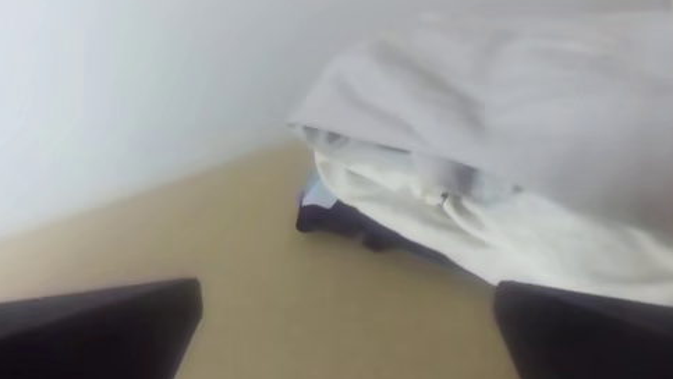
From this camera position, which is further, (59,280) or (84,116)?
(84,116)

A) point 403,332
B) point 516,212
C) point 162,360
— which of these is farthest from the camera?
point 403,332

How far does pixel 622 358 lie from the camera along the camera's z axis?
2.40 inches

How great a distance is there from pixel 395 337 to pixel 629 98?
6.82 inches

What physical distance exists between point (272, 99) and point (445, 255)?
50.8 cm

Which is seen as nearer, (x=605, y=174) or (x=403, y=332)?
(x=605, y=174)

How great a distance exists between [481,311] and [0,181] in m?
0.943

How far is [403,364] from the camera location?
0.234 metres

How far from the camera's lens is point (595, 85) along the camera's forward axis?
0.541ft

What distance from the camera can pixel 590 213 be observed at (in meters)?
0.151

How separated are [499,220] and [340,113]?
0.133 metres

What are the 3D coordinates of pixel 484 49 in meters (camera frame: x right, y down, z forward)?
(0.084, -0.079, 0.256)

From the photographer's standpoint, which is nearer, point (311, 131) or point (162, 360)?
point (162, 360)

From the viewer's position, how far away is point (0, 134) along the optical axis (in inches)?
29.60

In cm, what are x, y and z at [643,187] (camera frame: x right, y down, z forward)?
(9.8, 0.0, 13.1)

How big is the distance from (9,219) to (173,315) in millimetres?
1003

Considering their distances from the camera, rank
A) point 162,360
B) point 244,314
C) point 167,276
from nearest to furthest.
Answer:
point 162,360
point 244,314
point 167,276

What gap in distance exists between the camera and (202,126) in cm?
74.1

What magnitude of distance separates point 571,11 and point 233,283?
63.2cm

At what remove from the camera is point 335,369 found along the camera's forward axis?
24.7cm

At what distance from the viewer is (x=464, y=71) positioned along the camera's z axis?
0.245 meters

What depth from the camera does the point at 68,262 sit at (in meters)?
0.485

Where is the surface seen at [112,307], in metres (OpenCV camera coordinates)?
(-0.035, 0.018, 0.067)
